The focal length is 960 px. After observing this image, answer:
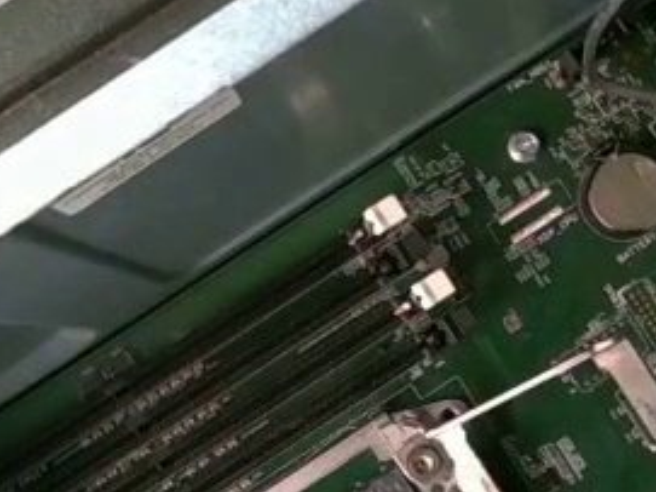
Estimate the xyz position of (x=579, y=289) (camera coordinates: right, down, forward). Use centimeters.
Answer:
(6.3, 1.1, 23.8)

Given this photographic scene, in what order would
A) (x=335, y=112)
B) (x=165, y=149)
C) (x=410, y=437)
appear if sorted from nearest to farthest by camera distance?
(x=165, y=149) < (x=335, y=112) < (x=410, y=437)

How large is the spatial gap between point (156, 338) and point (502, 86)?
108 millimetres

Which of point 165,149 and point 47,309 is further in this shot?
point 47,309

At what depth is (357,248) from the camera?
0.236 m

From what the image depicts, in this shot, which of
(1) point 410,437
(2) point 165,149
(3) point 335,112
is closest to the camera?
(2) point 165,149

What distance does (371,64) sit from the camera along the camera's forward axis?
0.165 meters

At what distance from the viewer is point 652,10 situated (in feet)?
0.844

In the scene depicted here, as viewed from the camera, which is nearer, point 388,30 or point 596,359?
point 388,30

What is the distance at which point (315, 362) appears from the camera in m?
0.237

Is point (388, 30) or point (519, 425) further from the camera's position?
point (519, 425)

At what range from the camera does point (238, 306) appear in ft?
0.785

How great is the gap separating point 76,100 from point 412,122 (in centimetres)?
15.0

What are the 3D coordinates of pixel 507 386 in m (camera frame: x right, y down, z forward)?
(0.045, 0.035, 0.236)

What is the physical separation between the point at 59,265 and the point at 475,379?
115 mm

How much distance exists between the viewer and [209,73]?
9.4cm

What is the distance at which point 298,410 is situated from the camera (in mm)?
236

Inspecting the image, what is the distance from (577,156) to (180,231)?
106mm

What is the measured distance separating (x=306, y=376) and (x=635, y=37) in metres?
0.119

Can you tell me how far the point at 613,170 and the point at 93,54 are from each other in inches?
6.62

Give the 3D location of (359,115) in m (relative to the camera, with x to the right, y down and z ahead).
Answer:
(0.006, -0.026, 0.195)

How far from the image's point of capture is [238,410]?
0.776 feet

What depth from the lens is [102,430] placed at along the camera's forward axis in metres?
0.239
